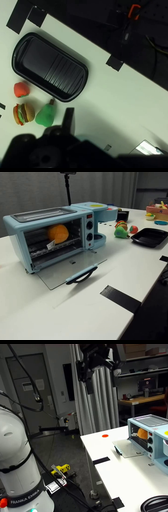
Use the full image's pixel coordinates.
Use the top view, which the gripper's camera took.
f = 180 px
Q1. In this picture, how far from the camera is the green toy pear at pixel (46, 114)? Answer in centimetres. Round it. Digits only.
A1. 64

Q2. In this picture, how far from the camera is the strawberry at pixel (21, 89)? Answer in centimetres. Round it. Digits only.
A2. 64

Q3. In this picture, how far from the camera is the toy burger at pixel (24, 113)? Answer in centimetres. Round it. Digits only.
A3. 65

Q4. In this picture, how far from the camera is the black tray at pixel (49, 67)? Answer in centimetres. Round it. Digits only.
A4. 64

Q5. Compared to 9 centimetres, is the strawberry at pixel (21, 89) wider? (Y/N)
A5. N

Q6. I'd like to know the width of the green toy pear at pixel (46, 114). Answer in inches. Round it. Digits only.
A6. 2

